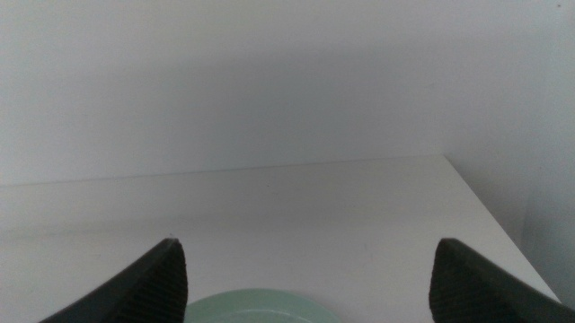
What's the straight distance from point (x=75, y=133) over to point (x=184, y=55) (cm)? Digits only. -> 22.5
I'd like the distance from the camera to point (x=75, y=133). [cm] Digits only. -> 65.3
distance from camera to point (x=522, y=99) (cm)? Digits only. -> 61.5
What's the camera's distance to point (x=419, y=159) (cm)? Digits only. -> 65.0
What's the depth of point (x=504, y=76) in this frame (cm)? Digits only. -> 60.3
